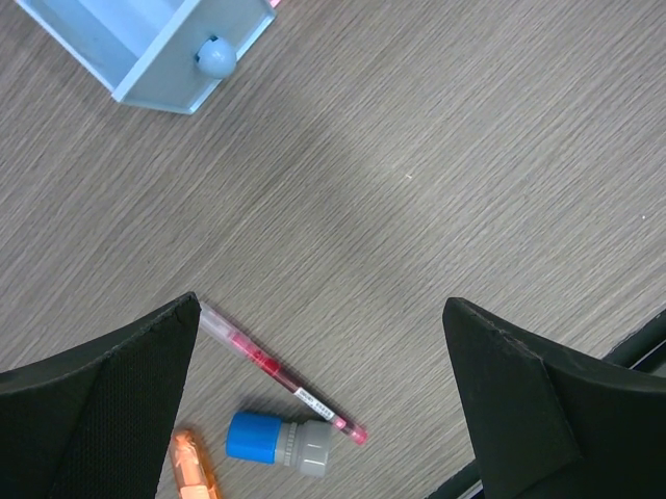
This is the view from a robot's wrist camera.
gripper approach distance the light blue bin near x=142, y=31: 15.5 centimetres
the light blue bin left or right of hand: left
